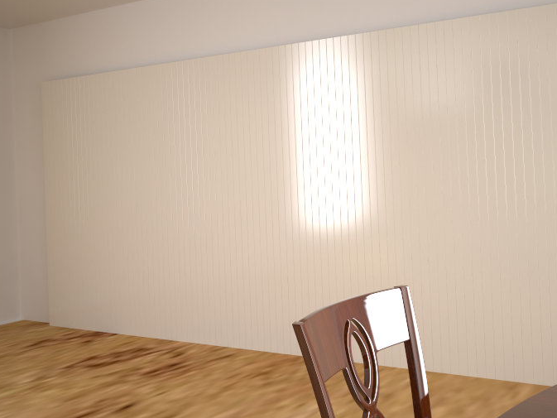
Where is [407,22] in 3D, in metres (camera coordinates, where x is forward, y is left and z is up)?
(4.13, -0.74, 1.07)

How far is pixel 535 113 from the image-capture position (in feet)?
12.1

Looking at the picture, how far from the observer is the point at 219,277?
4.98m

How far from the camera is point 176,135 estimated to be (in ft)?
16.8

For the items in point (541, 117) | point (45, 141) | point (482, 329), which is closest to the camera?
point (541, 117)

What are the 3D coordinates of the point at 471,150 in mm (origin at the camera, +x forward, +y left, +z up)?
(3893, -1042, 317)

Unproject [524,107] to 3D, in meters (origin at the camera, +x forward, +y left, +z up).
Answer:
(3.71, -1.28, 0.53)

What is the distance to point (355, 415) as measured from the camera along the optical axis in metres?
3.48

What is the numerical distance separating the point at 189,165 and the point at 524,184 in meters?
2.32

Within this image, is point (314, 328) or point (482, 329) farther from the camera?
point (482, 329)

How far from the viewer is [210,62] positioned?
4912mm

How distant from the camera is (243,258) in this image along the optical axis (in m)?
4.85

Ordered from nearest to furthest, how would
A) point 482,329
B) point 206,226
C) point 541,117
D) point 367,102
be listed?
point 541,117 → point 482,329 → point 367,102 → point 206,226

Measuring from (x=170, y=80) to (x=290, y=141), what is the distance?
3.65ft

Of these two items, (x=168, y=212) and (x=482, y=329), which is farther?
(x=168, y=212)

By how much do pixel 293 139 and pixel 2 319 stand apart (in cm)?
318

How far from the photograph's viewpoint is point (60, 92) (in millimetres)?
5809

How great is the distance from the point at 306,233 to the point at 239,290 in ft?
2.18

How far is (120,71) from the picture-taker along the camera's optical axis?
5.41 metres

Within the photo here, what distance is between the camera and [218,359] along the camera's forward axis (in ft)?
15.3

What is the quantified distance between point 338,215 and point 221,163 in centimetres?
96

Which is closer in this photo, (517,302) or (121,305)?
(517,302)

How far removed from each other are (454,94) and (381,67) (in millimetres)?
486
